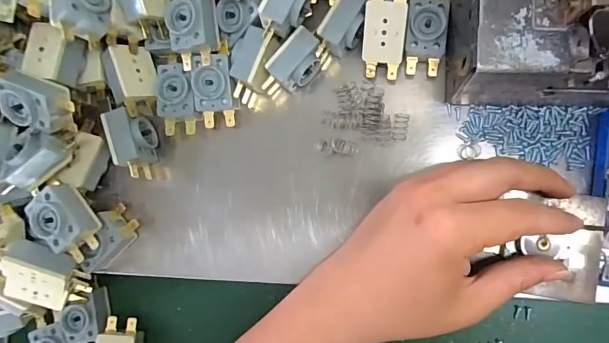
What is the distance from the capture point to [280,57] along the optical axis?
0.26 metres

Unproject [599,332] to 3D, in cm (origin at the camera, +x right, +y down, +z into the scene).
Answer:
(20.7, 11.3, 25.7)

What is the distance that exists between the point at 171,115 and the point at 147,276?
122 mm

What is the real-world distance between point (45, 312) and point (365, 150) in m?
0.27

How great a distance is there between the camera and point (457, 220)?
183 mm

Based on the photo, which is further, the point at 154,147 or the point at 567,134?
the point at 154,147

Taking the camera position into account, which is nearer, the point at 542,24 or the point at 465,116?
the point at 542,24

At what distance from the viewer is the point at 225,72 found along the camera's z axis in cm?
27.3

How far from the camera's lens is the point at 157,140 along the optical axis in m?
0.30

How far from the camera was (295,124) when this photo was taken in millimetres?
282

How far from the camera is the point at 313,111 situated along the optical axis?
0.28m

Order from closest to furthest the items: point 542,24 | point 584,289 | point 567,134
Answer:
point 542,24 → point 584,289 → point 567,134

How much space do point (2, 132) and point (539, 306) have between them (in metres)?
0.37

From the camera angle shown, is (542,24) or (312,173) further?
(312,173)

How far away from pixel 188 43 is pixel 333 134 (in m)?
0.11

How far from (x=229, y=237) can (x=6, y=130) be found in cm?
15.3

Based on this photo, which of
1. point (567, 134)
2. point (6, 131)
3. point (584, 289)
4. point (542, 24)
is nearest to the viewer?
point (542, 24)

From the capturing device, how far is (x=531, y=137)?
24.9 centimetres

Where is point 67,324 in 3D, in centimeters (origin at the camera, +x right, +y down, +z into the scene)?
(-17.1, 11.2, 31.0)

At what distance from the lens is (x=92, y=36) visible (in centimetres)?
26.3

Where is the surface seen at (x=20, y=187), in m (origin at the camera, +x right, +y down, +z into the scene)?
(-0.178, 0.011, 0.274)

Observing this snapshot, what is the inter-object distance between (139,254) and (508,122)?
276 mm

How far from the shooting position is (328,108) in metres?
0.28
